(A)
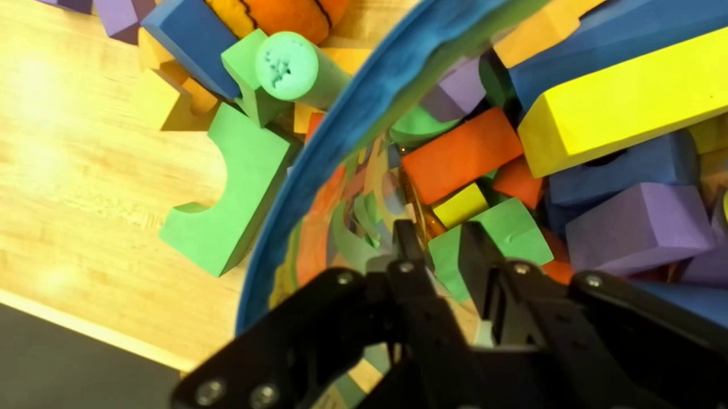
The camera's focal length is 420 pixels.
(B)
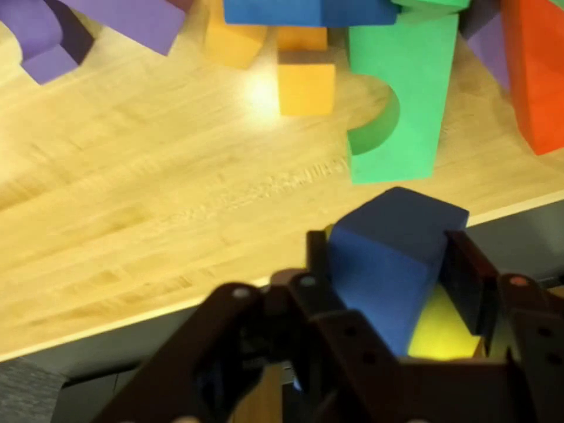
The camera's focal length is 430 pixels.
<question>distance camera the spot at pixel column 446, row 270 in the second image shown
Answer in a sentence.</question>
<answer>The picture puts the spot at pixel column 446, row 270 in the second image shown at a depth of 15.9 cm.</answer>
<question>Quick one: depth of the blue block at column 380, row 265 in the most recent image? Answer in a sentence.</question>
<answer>The estimated depth of the blue block at column 380, row 265 in the most recent image from the camera is 14.8 cm.</answer>
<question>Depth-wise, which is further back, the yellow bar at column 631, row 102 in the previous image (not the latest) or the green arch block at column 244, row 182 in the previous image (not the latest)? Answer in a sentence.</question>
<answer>Between the yellow bar at column 631, row 102 in the previous image (not the latest) and the green arch block at column 244, row 182 in the previous image (not the latest), the object deeper in the scene is the green arch block.</answer>
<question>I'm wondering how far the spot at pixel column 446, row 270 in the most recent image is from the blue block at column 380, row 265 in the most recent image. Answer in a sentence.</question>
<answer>distance from the blue block at column 380, row 265 in the most recent image to the spot at pixel column 446, row 270 in the most recent image is roughly 3.0 cm</answer>
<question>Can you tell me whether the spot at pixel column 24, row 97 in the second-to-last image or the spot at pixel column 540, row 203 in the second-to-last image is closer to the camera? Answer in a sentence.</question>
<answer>Comparing the spot at pixel column 24, row 97 in the second-to-last image with the spot at pixel column 540, row 203 in the second-to-last image, the nearer to the camera is the spot at pixel column 540, row 203 in the second-to-last image.</answer>
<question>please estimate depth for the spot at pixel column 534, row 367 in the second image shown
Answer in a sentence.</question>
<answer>Looking through the camera, the spot at pixel column 534, row 367 in the second image shown is about 8.1 cm away.</answer>
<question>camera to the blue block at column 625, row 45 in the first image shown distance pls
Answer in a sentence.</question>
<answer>The depth at the blue block at column 625, row 45 in the first image shown is 23.1 cm.</answer>
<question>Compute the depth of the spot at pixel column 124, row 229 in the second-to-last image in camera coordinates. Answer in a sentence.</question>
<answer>Seen from the camera, the spot at pixel column 124, row 229 in the second-to-last image lies at a depth of 46.2 cm.</answer>
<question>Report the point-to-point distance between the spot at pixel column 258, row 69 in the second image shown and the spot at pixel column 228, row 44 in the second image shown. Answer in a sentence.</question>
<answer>A straight line from the spot at pixel column 258, row 69 in the second image shown to the spot at pixel column 228, row 44 in the second image shown would be 5.9 cm long.</answer>
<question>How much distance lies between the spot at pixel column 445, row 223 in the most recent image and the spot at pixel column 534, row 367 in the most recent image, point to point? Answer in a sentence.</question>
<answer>Between the spot at pixel column 445, row 223 in the most recent image and the spot at pixel column 534, row 367 in the most recent image, the distance is 9.3 cm.</answer>
